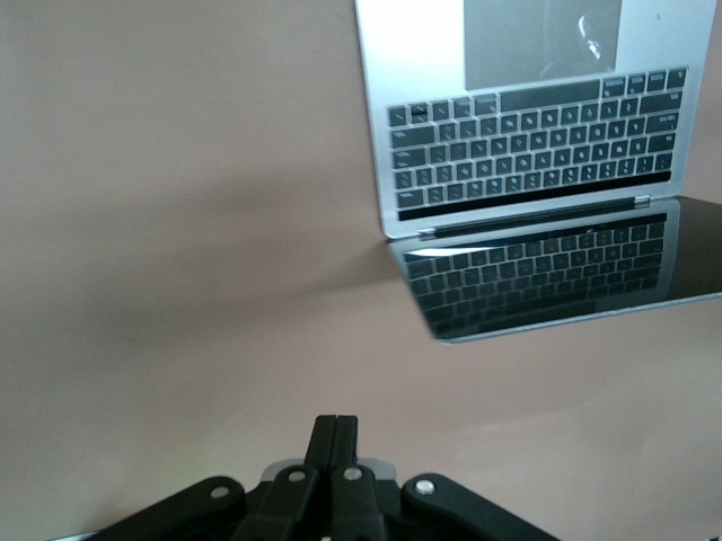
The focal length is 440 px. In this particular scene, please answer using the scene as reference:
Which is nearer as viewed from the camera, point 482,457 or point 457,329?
point 457,329

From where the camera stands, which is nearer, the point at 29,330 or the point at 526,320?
the point at 526,320

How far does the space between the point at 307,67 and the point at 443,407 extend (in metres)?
0.394

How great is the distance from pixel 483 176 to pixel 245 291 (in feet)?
0.837

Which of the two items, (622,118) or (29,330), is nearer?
(622,118)

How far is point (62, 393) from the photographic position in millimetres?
462

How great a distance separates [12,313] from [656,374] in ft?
2.348

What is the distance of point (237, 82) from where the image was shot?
14.17 inches

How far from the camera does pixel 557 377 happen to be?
0.520m

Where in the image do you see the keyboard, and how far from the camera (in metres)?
(530,134), 0.395 metres

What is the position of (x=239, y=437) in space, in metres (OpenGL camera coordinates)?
(-0.146, -0.190, -0.509)

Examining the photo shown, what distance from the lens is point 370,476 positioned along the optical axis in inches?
4.62

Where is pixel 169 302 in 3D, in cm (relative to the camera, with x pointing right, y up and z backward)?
(-19.3, -2.7, -43.2)

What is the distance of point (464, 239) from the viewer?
404 mm

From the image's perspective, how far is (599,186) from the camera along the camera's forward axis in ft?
1.383

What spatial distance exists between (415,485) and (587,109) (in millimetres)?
394

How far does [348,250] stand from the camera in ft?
1.407

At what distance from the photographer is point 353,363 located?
1.584 feet
